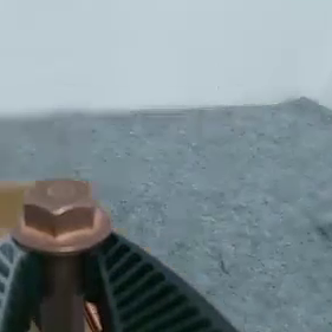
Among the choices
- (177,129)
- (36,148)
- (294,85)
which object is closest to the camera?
(36,148)

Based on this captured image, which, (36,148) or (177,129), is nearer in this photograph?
(36,148)

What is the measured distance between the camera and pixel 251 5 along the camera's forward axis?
1.986 feet

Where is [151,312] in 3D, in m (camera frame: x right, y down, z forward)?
(-0.003, 0.026, 0.095)

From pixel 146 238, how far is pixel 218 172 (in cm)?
14.8

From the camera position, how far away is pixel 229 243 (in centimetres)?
44.8

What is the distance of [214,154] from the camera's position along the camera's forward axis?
568 millimetres

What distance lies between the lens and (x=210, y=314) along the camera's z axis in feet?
0.307

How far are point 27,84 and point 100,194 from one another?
0.136m

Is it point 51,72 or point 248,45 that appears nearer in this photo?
point 51,72

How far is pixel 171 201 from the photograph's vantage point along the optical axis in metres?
0.470

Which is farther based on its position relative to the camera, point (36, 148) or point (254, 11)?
point (254, 11)

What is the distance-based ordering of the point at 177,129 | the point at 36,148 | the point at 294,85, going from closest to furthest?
the point at 36,148, the point at 177,129, the point at 294,85

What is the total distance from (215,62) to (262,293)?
1.012 feet

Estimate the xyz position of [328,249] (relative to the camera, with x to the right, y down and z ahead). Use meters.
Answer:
(0.143, 0.074, 0.489)

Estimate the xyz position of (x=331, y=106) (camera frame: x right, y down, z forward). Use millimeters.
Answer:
(230, -83, 777)

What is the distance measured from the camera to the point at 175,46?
576 millimetres

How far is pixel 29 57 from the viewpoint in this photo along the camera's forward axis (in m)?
0.477

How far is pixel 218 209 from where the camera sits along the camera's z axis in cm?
48.4

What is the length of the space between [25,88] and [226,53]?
0.820ft

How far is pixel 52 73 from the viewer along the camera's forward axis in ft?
1.650

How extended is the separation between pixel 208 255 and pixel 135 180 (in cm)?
9.9

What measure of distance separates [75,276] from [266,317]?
0.992 feet
